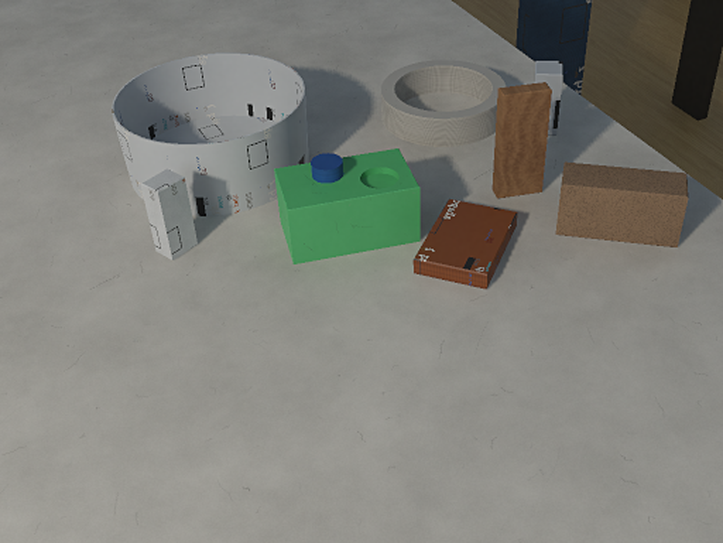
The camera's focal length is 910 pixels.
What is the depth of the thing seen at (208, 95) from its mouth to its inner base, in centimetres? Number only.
5
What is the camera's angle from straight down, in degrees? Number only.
51
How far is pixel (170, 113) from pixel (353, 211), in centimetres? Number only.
22
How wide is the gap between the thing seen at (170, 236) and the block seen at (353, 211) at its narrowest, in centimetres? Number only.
6
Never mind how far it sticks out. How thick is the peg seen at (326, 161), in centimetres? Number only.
2
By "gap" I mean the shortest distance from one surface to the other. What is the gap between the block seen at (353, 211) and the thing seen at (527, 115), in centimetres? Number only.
6
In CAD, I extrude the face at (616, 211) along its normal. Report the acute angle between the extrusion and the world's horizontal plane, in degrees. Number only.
0
